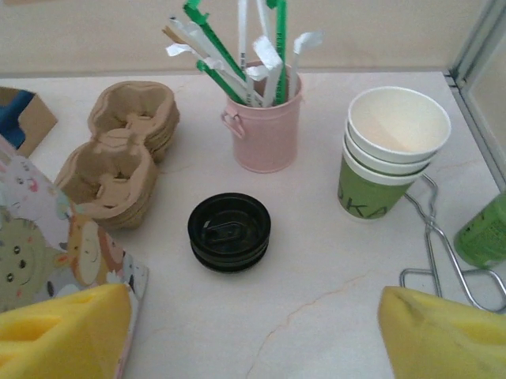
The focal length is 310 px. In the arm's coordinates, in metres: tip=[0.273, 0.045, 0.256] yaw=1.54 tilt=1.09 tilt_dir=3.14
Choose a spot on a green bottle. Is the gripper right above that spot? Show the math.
Green bottle: at (484, 233)
Spot straight below the gripper: (266, 376)
Offset right in the image ≈ 0.219 m
Offset up in the image ≈ 0.118 m
Image right, in the arm's axes = (cos(yaw), sin(yaw)) = (cos(1.54), sin(1.54)) = (0.031, 1.000)
Image up, in the arm's axes = (-sin(yaw), cos(yaw)) = (-1.000, 0.031)
Move = offset right × image right + offset up × image up = 0.219 × (0.031, 1.000) + 0.118 × (-1.000, 0.031) = (-0.111, 0.223) m
New position = tip + move = (0.273, 0.045) + (-0.111, 0.223) = (0.162, 0.268) m
Length of the move = √((-0.111)² + 0.223²) = 0.249 m
Lined up (within 0.02 m)? 0.249 ≥ 0.02, so no
